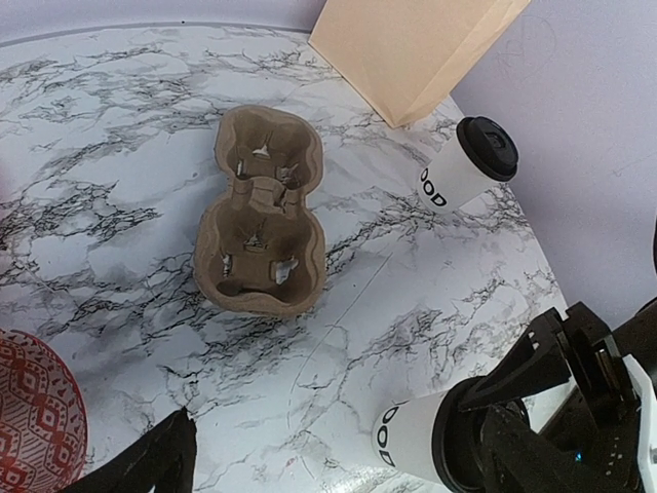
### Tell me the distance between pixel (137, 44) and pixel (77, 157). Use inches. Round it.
About 8 inches.

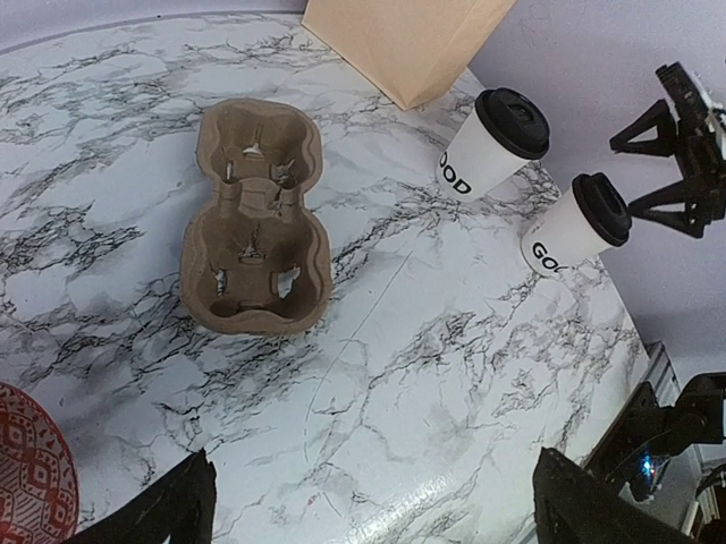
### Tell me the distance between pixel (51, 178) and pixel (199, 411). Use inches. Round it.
About 9 inches.

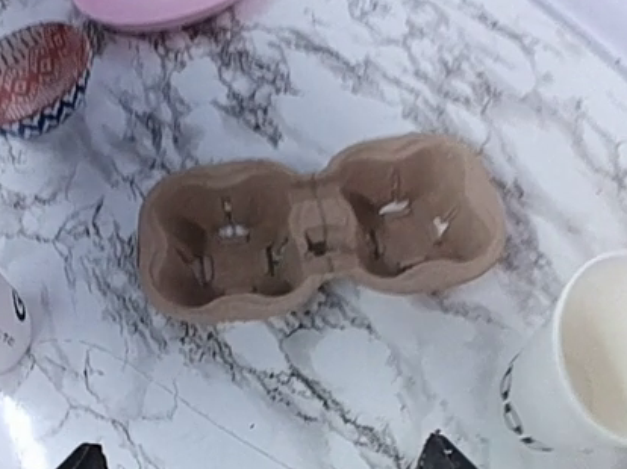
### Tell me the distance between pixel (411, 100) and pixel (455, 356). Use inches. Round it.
About 8 inches.

